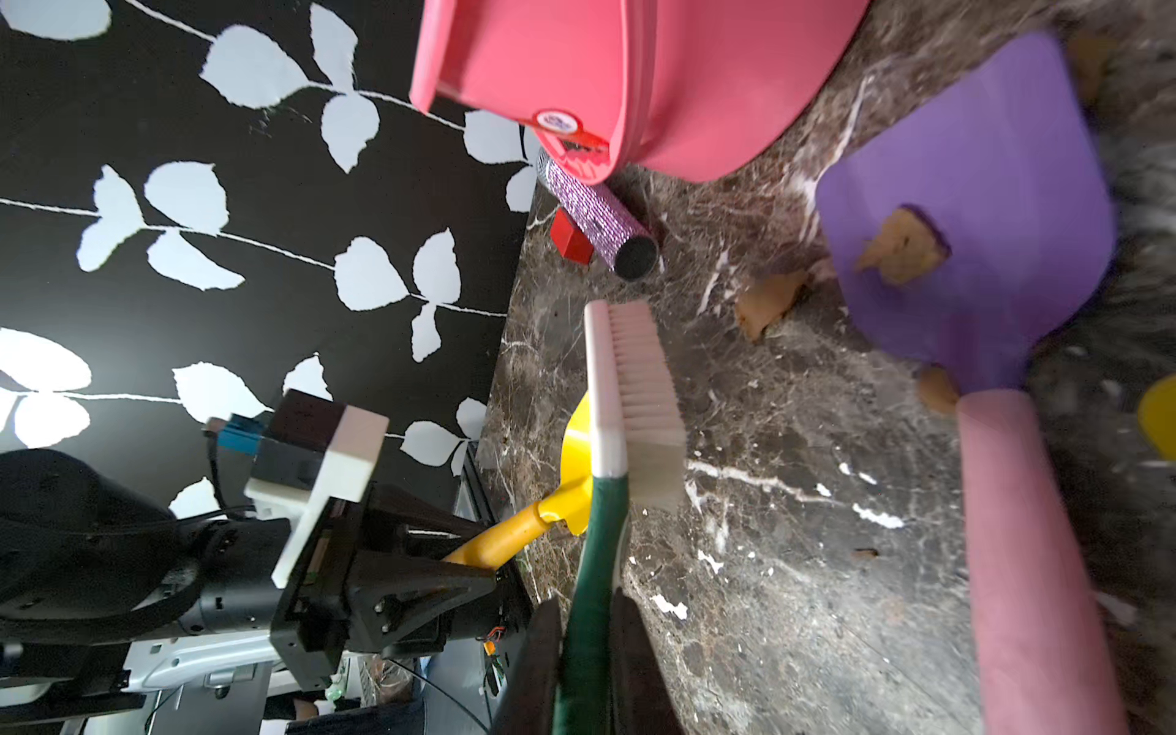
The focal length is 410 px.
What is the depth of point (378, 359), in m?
0.637
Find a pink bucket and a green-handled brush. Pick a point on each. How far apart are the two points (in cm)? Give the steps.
Pink bucket: pixel (671, 85), depth ≈ 18.8 cm
Green-handled brush: pixel (639, 432), depth ≈ 11.7 cm
Gap in the image plane ≈ 14.1 cm
Depth gap = 18.8 − 11.7 = 7.1 cm
Straight-line distance = √(gap in the image plane² + depth gap²) = √(14.1² + 7.1²) = 15.8 cm
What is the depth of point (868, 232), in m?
0.164
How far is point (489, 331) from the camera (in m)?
0.693
